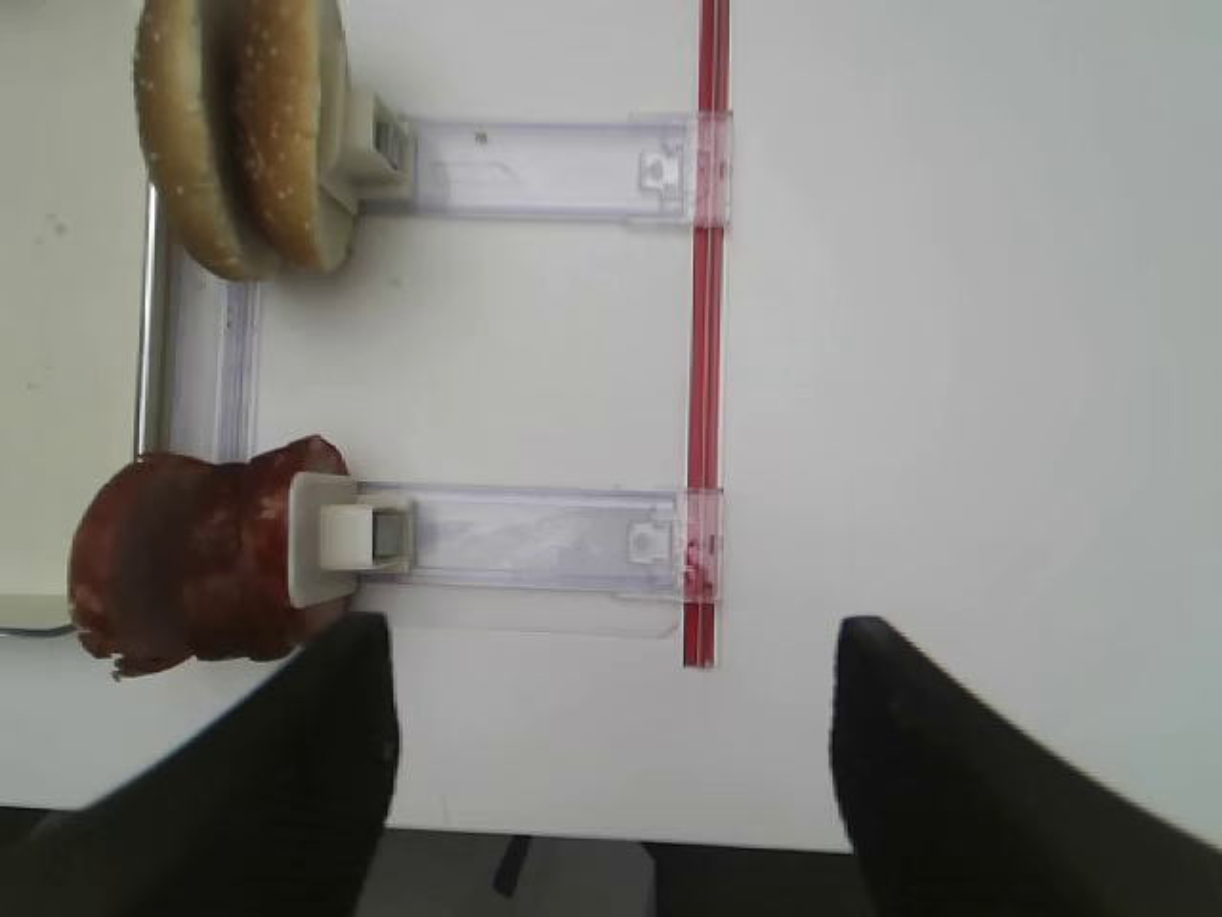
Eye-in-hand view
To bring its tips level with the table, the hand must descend 199 millimetres.
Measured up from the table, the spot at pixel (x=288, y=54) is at 82 millimetres.
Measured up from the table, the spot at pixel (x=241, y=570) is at 58 millimetres.
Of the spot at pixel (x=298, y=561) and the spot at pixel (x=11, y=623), the spot at pixel (x=298, y=561) is higher.
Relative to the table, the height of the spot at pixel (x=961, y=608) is 0 millimetres.
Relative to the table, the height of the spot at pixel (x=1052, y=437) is 0 millimetres.
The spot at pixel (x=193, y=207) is 76 millimetres above the table.
